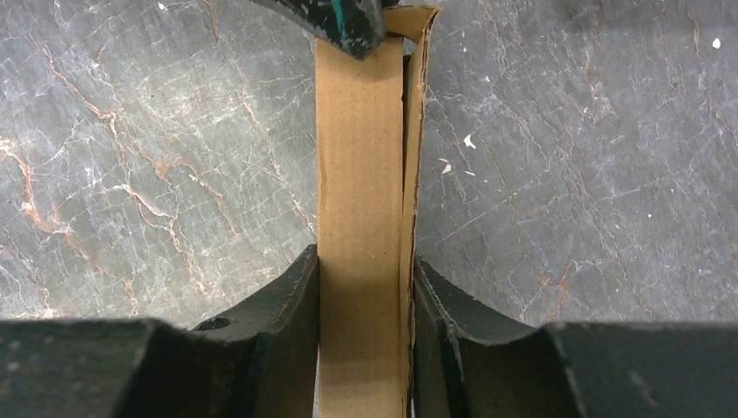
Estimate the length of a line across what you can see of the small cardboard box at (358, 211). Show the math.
Actual span ~ 3.4 cm
Edges: (317, 208), (414, 215)
Apparent span = sqrt((414 - 317)**2 + (215 - 208)**2) = 97 px
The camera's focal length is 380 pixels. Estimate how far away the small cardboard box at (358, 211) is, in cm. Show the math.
Depth = focal length * actual span / apparent span = 380 * 3.4 / 97 = 13.3 cm
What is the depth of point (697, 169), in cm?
28.8
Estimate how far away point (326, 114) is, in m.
0.128
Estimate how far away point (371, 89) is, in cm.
12.8
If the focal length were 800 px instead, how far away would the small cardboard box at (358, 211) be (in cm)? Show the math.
Depth = focal length * actual span / apparent span = 800 * 3.4 / 97 = 28.0 cm
